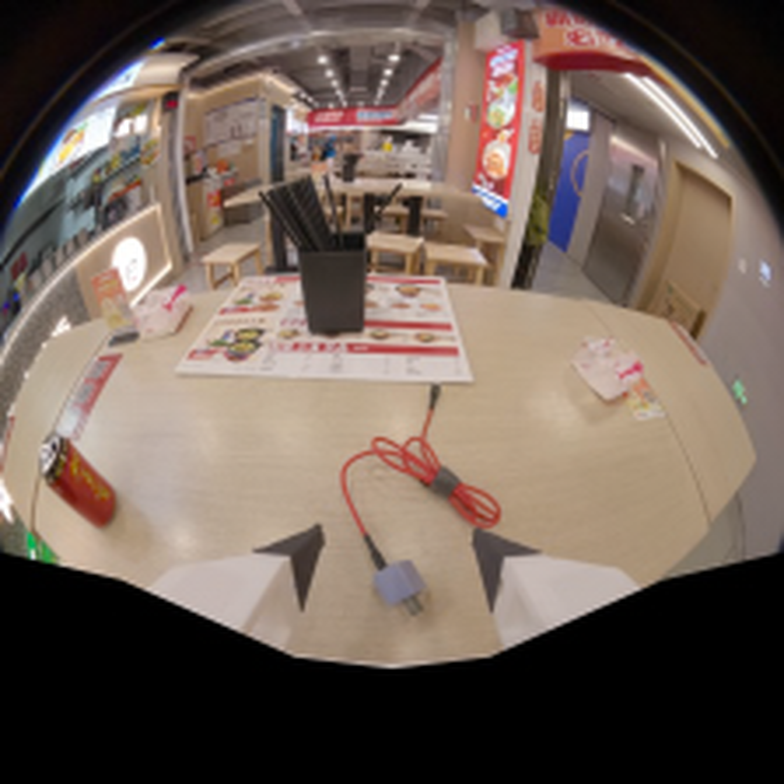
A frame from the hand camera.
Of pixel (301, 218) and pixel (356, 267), pixel (301, 218) is higher.
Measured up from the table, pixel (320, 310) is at 4.0 centimetres.
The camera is 26.4 centimetres above the table.
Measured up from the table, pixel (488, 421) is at 0.0 centimetres.
